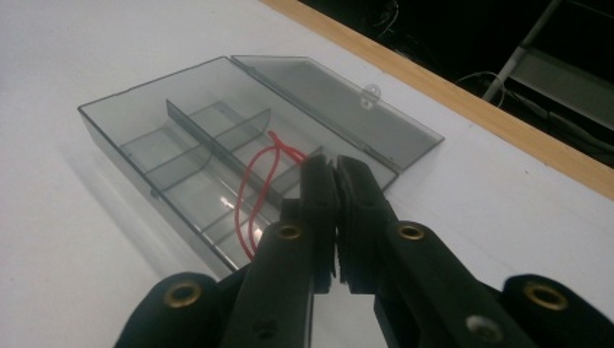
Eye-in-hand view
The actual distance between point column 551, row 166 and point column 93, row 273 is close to 16.9 in.
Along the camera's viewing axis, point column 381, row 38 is 70.9 in out.
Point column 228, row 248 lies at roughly 7.9 in from the camera.
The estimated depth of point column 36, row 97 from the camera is 10.4 in.
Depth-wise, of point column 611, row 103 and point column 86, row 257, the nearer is point column 86, row 257.
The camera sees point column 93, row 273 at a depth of 7.1 in.
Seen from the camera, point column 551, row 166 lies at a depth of 13.5 in.
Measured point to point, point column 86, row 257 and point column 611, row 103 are 67.6 in apart.
